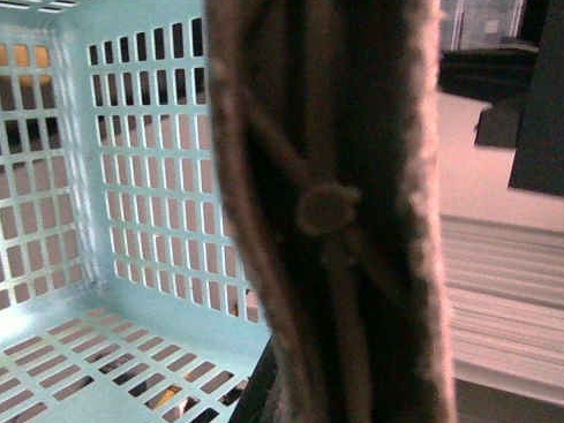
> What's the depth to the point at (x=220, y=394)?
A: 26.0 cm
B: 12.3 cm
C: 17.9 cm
A
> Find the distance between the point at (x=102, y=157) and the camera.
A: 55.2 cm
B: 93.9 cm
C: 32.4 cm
C
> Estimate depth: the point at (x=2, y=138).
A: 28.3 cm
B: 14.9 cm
A
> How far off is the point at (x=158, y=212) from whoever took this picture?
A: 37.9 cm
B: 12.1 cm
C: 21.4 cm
A
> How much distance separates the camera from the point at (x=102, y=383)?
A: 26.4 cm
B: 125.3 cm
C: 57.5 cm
A
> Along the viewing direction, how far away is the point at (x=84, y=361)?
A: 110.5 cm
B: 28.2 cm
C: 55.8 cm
B
